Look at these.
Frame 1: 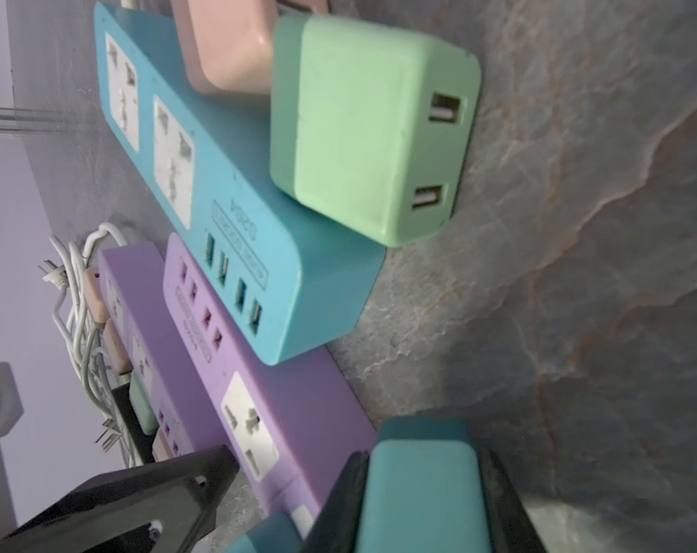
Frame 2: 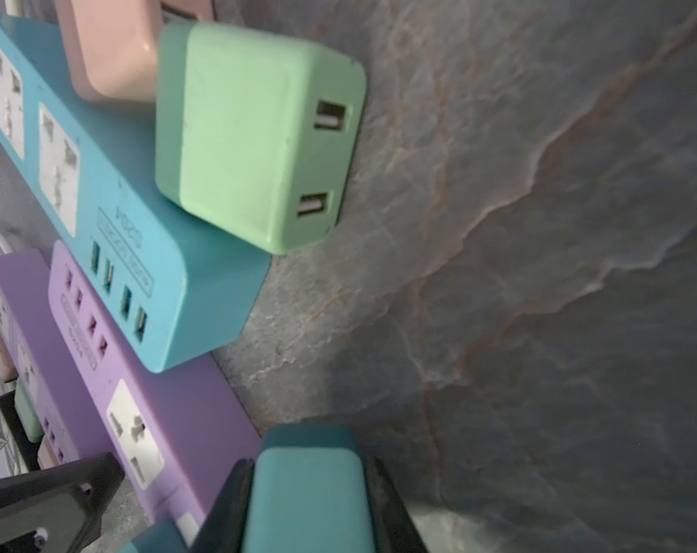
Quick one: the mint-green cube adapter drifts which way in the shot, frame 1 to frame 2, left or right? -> left
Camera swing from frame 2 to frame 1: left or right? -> left
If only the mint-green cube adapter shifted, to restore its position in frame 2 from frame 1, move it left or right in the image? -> left
